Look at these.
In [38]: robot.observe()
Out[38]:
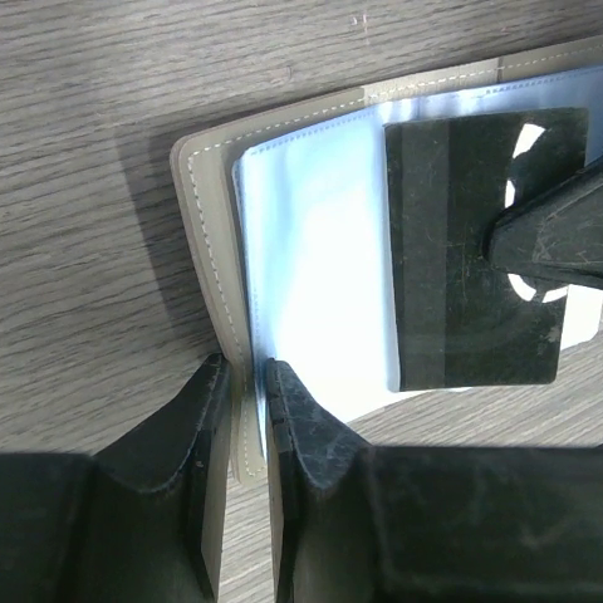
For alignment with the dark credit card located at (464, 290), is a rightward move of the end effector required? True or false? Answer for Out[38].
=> true
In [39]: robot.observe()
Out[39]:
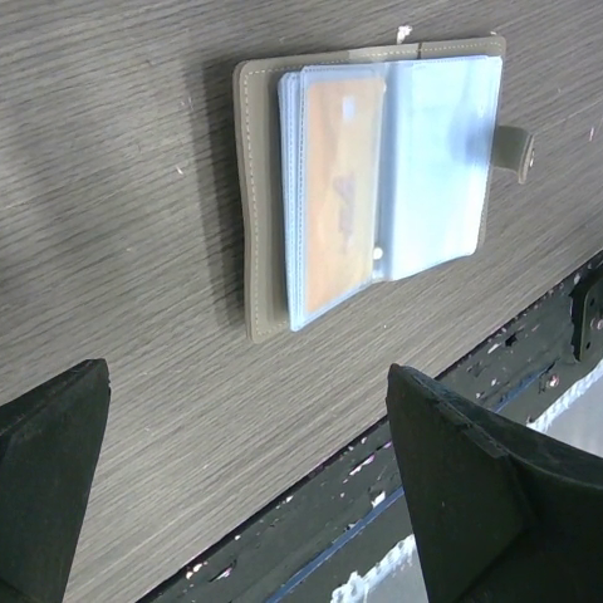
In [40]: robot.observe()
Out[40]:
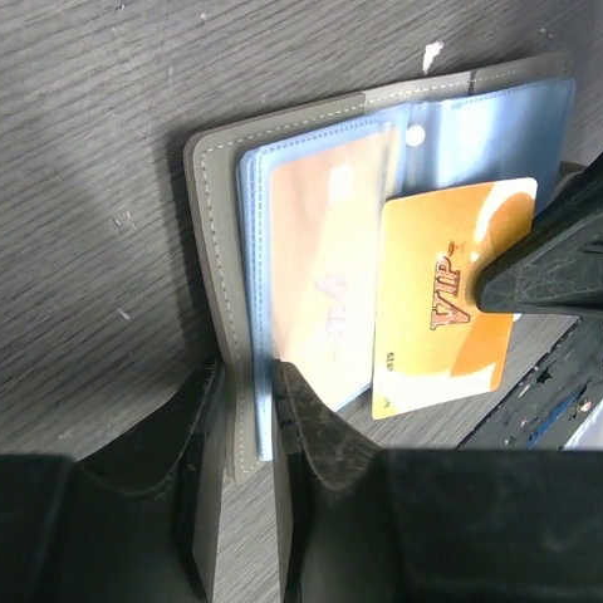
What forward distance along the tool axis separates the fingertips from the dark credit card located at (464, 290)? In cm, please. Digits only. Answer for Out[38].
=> 2.8
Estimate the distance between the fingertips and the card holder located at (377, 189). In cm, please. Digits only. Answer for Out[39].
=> 12.0
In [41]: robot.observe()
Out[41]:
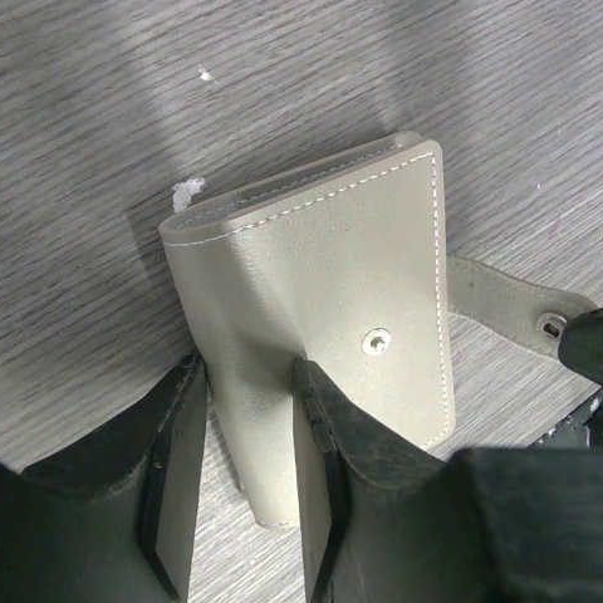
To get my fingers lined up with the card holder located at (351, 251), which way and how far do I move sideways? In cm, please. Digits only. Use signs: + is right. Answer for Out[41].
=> +2.8
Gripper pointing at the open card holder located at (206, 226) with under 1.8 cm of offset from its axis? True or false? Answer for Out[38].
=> false
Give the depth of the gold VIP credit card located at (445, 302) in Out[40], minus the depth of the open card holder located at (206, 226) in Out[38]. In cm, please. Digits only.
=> 4.9
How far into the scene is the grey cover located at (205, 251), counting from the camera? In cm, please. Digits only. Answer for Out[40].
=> 12.9
